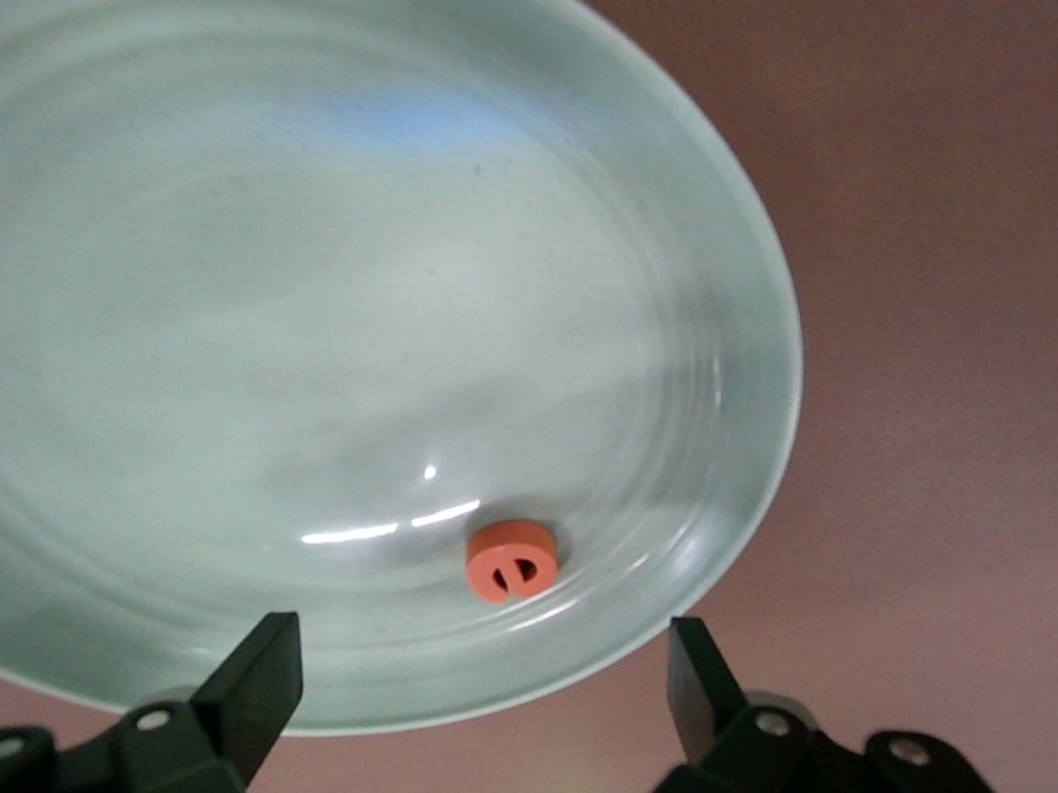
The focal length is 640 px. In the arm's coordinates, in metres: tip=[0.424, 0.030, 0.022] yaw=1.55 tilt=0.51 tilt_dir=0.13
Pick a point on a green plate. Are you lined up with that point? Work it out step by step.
Green plate: at (298, 217)
Where the gripper would land: (488, 580)
Offset right in the image ≈ -0.029 m
Offset up in the image ≈ 0.103 m
Image right, in the arm's axes = (cos(yaw), sin(yaw)) = (cos(1.55), sin(1.55)) = (0.021, 1.000)
Image up, in the arm's axes = (-sin(yaw), cos(yaw)) = (-1.000, 0.021)
Move = offset right × image right + offset up × image up = -0.029 × (0.021, 1.000) + 0.103 × (-1.000, 0.021) = (-0.104, -0.027) m
Goal = tip + move = (0.424, 0.030) + (-0.104, -0.027) = (0.320, 0.003) m
Length of the move = √((-0.104)² + (-0.027)²) = 0.107 m
Lined up (within 0.02 m)? 0.107 ≥ 0.02, so no
